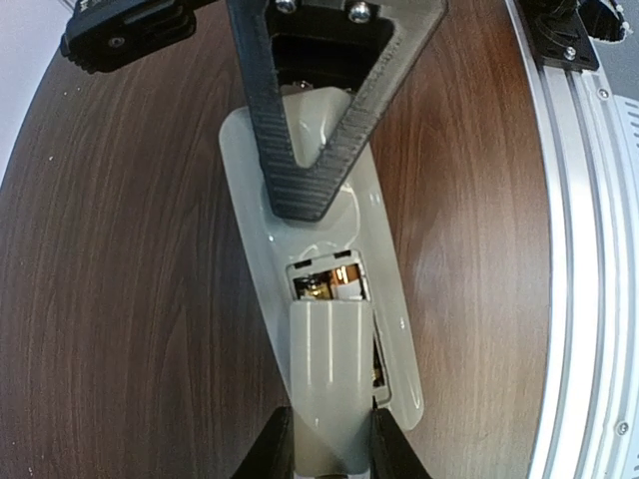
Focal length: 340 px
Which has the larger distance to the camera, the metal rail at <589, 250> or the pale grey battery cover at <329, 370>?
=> the metal rail
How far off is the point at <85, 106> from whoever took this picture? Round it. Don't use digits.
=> thirty-three centimetres
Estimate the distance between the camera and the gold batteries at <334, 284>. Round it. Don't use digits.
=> ten centimetres
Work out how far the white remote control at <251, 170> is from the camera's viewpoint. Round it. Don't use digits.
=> ten centimetres
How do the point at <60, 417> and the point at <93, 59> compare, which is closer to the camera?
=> the point at <93, 59>
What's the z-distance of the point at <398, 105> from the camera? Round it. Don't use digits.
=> twenty-four centimetres
